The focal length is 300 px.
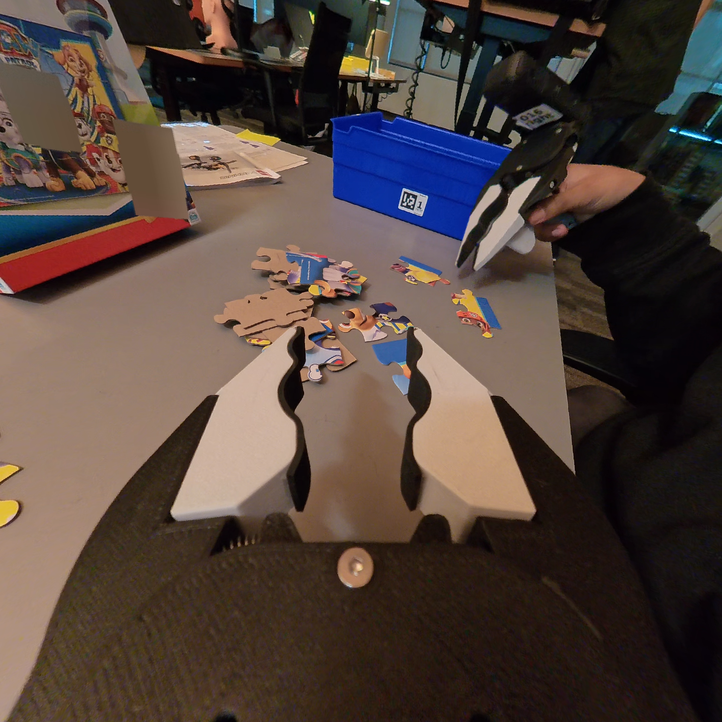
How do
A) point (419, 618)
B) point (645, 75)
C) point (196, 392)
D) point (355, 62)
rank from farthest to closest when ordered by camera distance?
1. point (355, 62)
2. point (645, 75)
3. point (196, 392)
4. point (419, 618)

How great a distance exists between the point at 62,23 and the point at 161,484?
355 millimetres

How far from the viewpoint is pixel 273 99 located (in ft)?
6.31

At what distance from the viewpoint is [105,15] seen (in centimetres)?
23.9

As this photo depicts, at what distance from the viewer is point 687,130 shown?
4.02 m

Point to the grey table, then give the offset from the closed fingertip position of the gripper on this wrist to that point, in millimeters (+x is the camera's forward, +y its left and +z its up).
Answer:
(97, 371), offset (48, 175, -21)

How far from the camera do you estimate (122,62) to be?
0.25 m

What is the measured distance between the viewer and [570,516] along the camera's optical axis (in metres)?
0.06

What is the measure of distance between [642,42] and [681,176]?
4084 mm

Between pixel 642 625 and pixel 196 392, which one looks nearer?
pixel 642 625

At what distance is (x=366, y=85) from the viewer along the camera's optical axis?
3.38 m

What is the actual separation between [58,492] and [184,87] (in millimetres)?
2870

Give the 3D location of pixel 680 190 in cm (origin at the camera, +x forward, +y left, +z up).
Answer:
(363.6, -383.4, 204.2)

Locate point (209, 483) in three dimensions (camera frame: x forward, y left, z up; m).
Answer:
(0.067, 0.034, -0.027)

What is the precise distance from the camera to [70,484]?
0.15 meters

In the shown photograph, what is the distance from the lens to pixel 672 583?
0.584 ft

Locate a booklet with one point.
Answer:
(230, 160)

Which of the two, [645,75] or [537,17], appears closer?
[537,17]

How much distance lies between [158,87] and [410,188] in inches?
105.08
